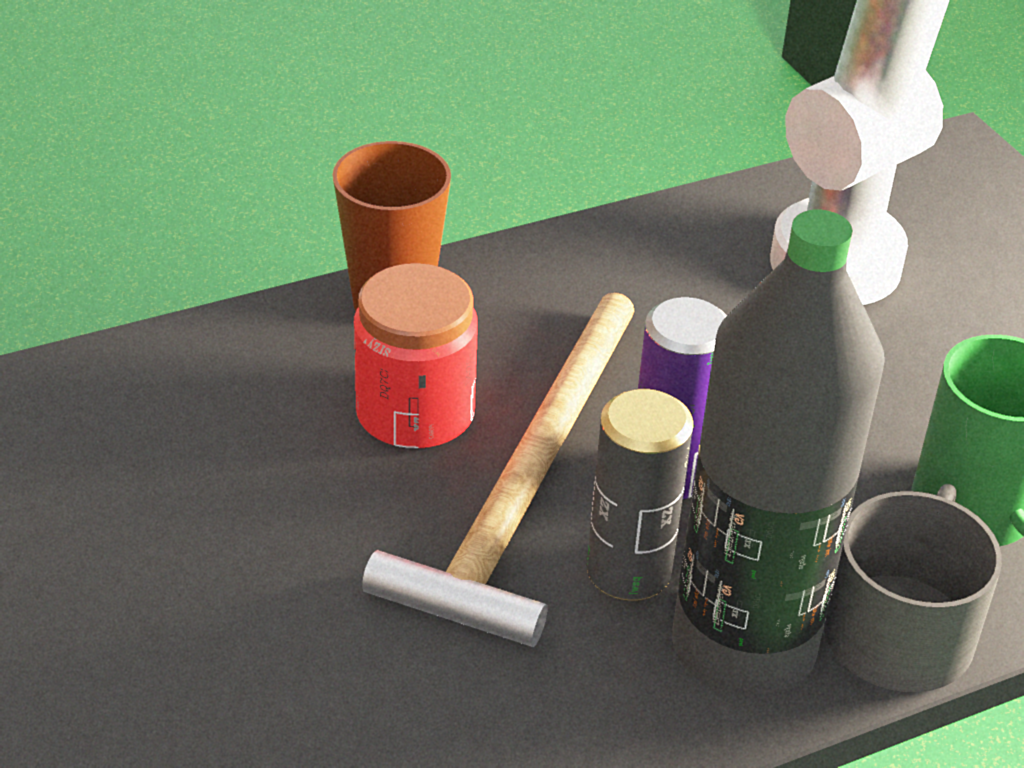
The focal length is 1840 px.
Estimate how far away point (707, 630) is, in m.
1.06
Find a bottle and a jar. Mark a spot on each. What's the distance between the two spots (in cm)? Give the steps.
Bottle: pixel (777, 468), depth ≈ 95.6 cm
Jar: pixel (415, 355), depth ≈ 116.7 cm
Difference in the image plane ≈ 20.9 cm
Depth difference = 116.7 - 95.6 = 21.1 cm
Distance = √(difference in the image plane² + depth difference²) = √(20.9² + 21.1²) = 29.7 cm
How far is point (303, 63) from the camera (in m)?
2.84
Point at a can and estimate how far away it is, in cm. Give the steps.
Location: (638, 493)
Opposite edges: (594, 489), (681, 500)
Apparent size = √((681 - 594)² + (500 - 489)²) = 88 px
True size ≈ 5.2 cm
Depth = focal length · true size / apparent size = 1840 · 5.2 / 88 = 108.7 cm
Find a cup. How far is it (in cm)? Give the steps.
Location: (390, 227)
Opposite edges: (341, 230), (444, 213)
Apparent size = √((444 - 341)² + (230 - 213)²) = 104 px
True size ≈ 7.3 cm
Depth = focal length · true size / apparent size = 1840 · 7.3 / 104 = 129.2 cm
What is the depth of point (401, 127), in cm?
271.7
